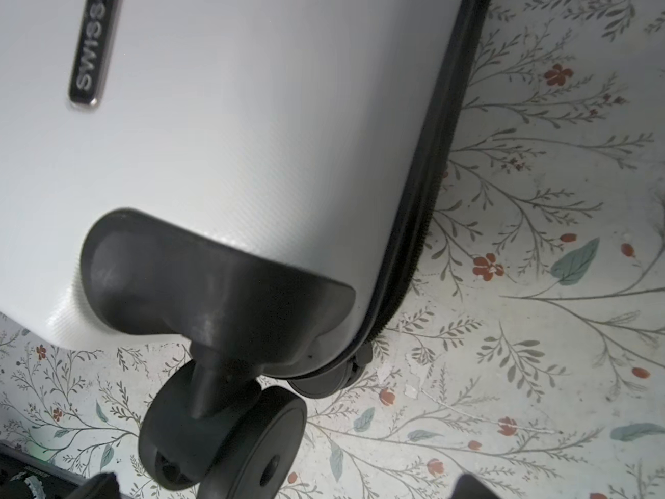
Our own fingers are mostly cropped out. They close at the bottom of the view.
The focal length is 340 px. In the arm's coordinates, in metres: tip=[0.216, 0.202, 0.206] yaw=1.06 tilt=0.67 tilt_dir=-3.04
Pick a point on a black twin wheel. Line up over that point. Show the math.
Black twin wheel: at (232, 451)
Going straight down, the gripper lands at: (383, 381)
Gap right in the image ≈ -0.021 m
Gap up in the image ≈ 0.005 m (as if seen from straight overhead; perspective puts the point's pixel below the landing spot)
Image right, in the arm's axes = (cos(yaw), sin(yaw)) = (cos(1.06), sin(1.06)) = (0.489, 0.872)
Image up, in the arm's axes = (-sin(yaw), cos(yaw)) = (-0.872, 0.489)
Move = gap right × image right + gap up × image up = -0.021 × (0.489, 0.872) + 0.005 × (-0.872, 0.489) = (-0.015, -0.016) m
Target = tip + move = (0.216, 0.202) + (-0.015, -0.016) = (0.201, 0.186) m
Distance to move = √((-0.015)² + (-0.016)²) = 0.022 m
Lined up before the move (within 0.02 m)? 0.022 ≥ 0.02, so no
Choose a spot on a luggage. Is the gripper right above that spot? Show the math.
Luggage: at (147, 168)
Going straight down, the gripper lands at: (383, 381)
Gap right in the image ≈ -0.035 m
Gap up in the image ≈ 0.086 m
Image right, in the arm's axes = (cos(yaw), sin(yaw)) = (cos(1.06), sin(1.06)) = (0.489, 0.872)
Image up, in the arm's axes = (-sin(yaw), cos(yaw)) = (-0.872, 0.489)
Move = gap right × image right + gap up × image up = -0.035 × (0.489, 0.872) + 0.086 × (-0.872, 0.489) = (-0.092, 0.012) m
Target = tip + move = (0.216, 0.202) + (-0.092, 0.012) = (0.124, 0.214) m
Distance to move = √((-0.092)² + 0.012²) = 0.093 m
Lined up (within 0.02 m)? 0.093 ≥ 0.02, so no
